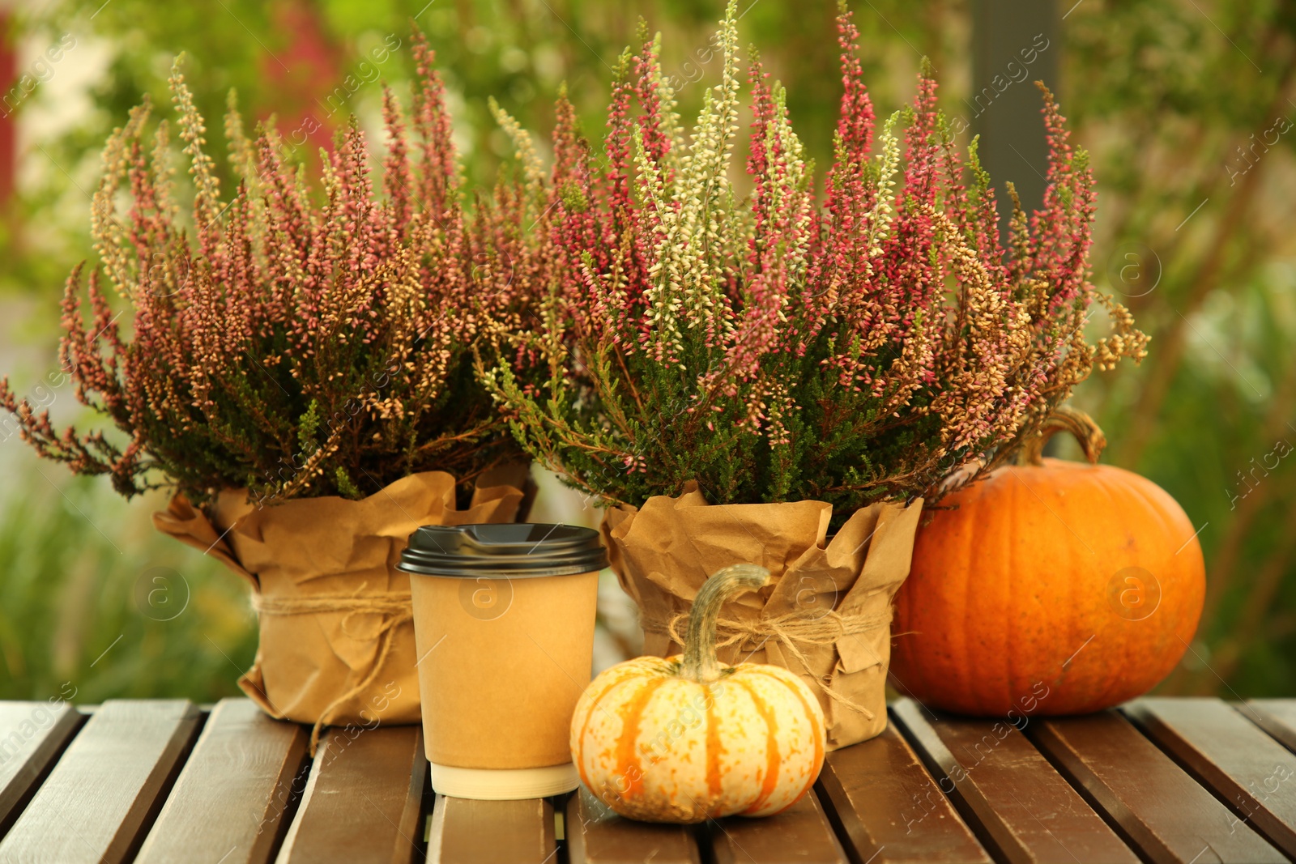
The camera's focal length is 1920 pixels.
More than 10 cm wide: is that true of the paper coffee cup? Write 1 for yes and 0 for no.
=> 0
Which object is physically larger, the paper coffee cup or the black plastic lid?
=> paper coffee cup
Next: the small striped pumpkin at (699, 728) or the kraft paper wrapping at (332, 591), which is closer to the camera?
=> small striped pumpkin
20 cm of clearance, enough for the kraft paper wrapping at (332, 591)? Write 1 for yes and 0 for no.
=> 1
